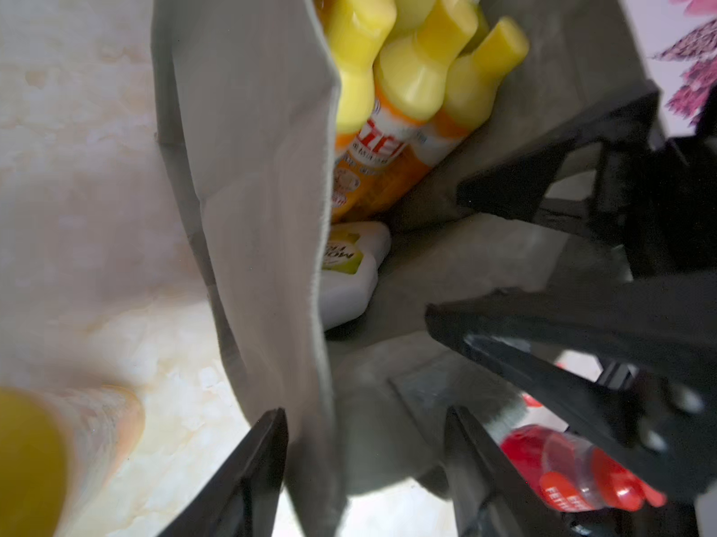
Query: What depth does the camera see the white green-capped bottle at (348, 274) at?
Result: approx. 21.2 cm
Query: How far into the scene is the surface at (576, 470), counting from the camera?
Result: approx. 19.4 cm
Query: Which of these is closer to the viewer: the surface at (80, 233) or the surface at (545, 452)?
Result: the surface at (545, 452)
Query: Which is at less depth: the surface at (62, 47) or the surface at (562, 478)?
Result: the surface at (562, 478)
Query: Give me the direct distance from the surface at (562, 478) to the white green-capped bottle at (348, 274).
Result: approx. 18.7 cm
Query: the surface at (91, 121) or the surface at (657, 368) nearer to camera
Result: the surface at (657, 368)
